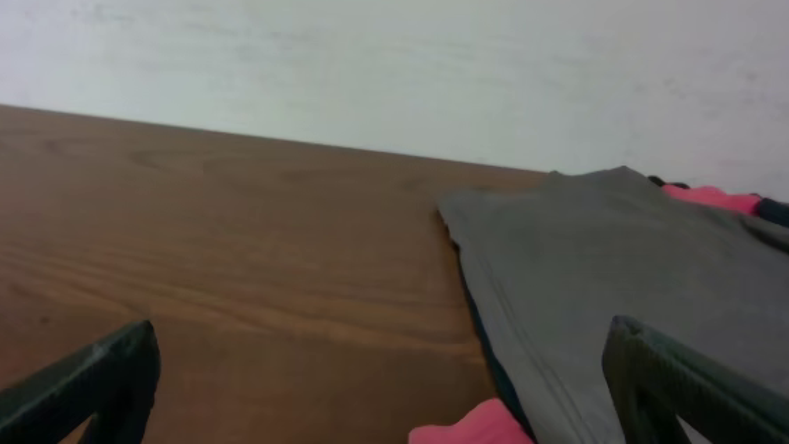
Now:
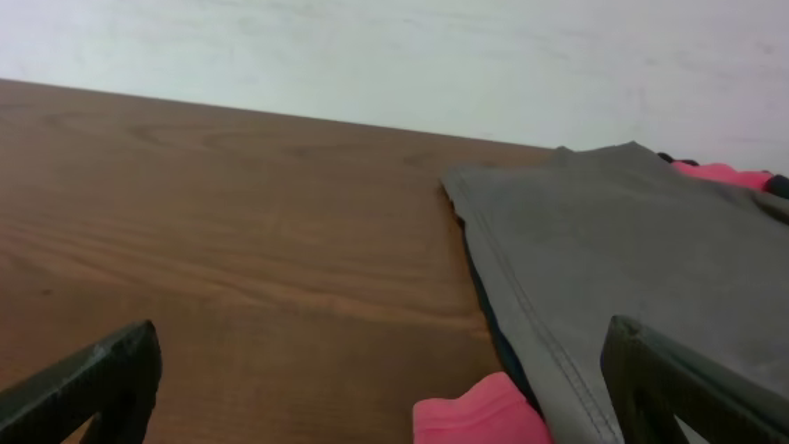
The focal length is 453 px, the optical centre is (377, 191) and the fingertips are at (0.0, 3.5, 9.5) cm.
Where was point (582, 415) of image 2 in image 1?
[575, 441]
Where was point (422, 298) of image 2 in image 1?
[417, 323]
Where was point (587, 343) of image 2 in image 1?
[580, 366]
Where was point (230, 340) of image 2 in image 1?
[227, 367]
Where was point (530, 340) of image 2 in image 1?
[524, 365]
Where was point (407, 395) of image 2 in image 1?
[403, 422]
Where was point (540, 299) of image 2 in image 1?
[533, 324]
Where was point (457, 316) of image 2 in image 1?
[451, 342]
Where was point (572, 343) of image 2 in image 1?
[565, 368]
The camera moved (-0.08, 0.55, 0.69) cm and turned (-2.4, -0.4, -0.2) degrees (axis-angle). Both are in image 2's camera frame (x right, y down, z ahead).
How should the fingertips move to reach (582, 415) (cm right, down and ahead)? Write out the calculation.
Same point in image 1: (575, 441)
Lens distortion: small
Without the rotation = (575, 441) rotated by (2.4, 0.4, 0.2) degrees = (574, 418)
Disparity in x = 574 - 582 = -8 px, too small to triangulate
Depth by eye ≈ 22.7 cm
Right of the camera = (x - centre x) × depth / focal length = (582 - 377) × 22.7 / 453 = 10.3 cm
Down from the camera = (y - centre y) × depth / focal length = (415 - 191) × 22.7 / 453 = 11.2 cm
From the fingertips = (right, down, depth) - fingertips = (10.3, 11.2, 22.7) - (0.0, 3.5, 9.5) = (10.3, 7.7, 13.2) cm
Between the fingers? no
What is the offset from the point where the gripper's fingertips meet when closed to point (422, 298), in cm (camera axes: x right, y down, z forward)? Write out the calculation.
Same point in image 1: (417, 323)
Lens distortion: small
Without the rotation = (417, 323) rotated by (2.4, 0.4, 0.2) degrees = (419, 303)
Disparity in y = 303 - 298 = 5 px, too small to triangulate
Depth by eye ≈ 34.4 cm
Right of the camera = (x - centre x) × depth / focal length = (422 - 377) × 34.4 / 453 = 3.4 cm
Down from the camera = (y - centre y) × depth / focal length = (298 - 191) × 34.4 / 453 = 8.1 cm
From the fingertips = (right, down, depth) - fingertips = (3.4, 8.1, 34.4) - (0.0, 3.5, 9.5) = (3.4, 4.6, 24.9) cm
Between the fingers? no
